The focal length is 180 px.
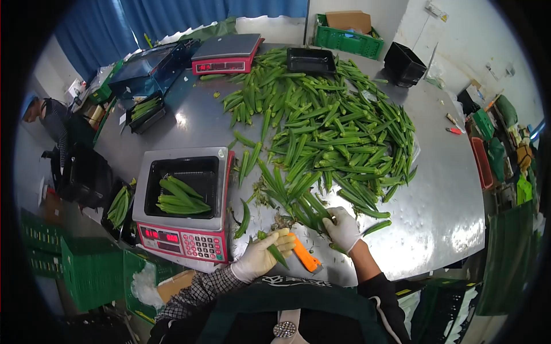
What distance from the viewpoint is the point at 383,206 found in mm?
502

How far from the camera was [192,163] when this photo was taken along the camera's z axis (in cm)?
43.3

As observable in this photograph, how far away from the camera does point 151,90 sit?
0.665 metres

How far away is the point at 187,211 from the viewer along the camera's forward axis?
0.347 meters

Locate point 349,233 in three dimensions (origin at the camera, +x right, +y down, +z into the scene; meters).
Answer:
(0.154, 0.137, 0.362)

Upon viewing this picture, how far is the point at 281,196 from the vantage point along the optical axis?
0.496 metres

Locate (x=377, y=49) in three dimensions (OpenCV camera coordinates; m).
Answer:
(0.868, -1.127, 1.128)

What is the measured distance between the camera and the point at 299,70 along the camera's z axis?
0.637 m

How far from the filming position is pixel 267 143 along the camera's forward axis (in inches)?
22.26

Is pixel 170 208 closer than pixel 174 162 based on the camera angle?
Yes

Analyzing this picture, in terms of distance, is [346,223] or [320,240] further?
[320,240]

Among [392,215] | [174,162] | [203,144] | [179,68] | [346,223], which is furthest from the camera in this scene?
[179,68]

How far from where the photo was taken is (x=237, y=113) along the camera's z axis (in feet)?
1.958

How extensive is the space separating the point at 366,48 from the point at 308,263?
169.7cm

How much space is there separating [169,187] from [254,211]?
0.246 metres

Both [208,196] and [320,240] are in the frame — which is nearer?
[208,196]

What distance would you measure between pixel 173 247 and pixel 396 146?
80.8 cm

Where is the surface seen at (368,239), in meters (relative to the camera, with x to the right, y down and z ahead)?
(0.269, 0.207, 0.472)

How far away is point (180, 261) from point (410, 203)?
0.800 m

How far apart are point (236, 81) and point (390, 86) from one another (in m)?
0.794

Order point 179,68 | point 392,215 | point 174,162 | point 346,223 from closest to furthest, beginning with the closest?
point 346,223 < point 174,162 < point 392,215 < point 179,68

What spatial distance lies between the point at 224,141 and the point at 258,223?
0.293 m

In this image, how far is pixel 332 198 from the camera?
0.507 m
